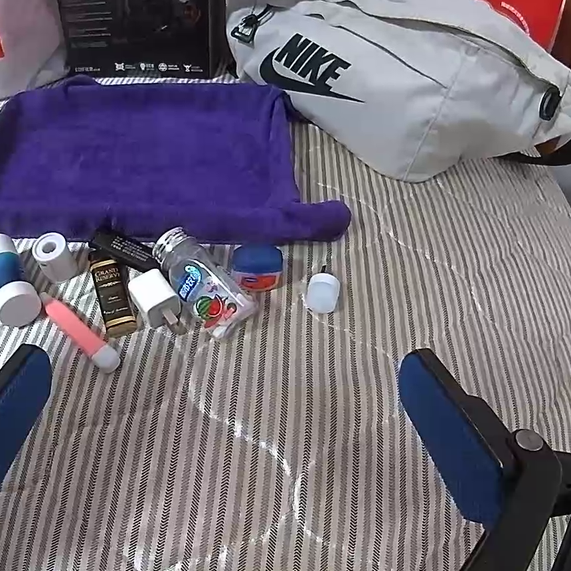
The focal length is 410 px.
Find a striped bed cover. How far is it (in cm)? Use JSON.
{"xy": [249, 489], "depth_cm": 20.6}
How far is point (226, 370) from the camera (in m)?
0.260
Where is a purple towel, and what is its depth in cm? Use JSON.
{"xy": [76, 156], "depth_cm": 41.1}
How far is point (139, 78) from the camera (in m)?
0.539
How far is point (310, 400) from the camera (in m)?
0.243
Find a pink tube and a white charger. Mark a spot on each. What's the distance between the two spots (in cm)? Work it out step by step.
Pink tube: pixel (105, 356), depth ≈ 25.3 cm
White charger: pixel (153, 294), depth ≈ 27.3 cm
Difference in the image plane ≈ 5.0 cm
Depth difference = 27.3 - 25.3 = 2.0 cm
Distance = sqrt(difference in the image plane^2 + depth difference^2) = sqrt(5.0^2 + 2.0^2) = 5.4 cm
